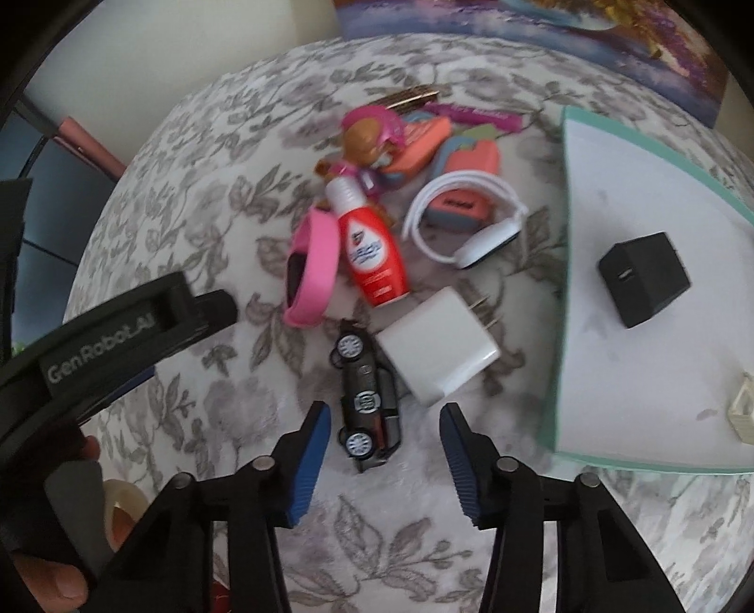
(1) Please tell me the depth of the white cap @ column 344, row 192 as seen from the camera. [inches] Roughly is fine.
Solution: Approximately 6 in.
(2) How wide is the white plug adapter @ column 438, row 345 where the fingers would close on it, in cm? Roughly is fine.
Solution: Approximately 4 cm.
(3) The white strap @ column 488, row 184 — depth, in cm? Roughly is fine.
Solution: Approximately 13 cm.
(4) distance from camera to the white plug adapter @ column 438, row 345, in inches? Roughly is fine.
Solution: Approximately 5 in.
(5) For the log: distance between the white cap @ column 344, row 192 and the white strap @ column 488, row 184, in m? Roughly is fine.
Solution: Approximately 0.08 m.
